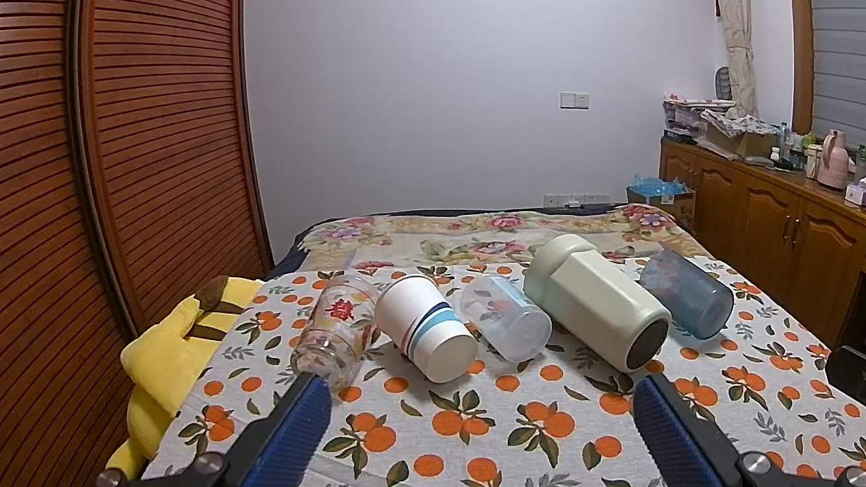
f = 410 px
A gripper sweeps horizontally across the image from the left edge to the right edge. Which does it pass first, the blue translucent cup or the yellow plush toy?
The yellow plush toy.
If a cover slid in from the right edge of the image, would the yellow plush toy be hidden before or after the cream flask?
After.
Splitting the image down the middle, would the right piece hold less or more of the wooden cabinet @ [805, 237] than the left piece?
More.
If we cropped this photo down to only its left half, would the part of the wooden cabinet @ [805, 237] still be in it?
No.
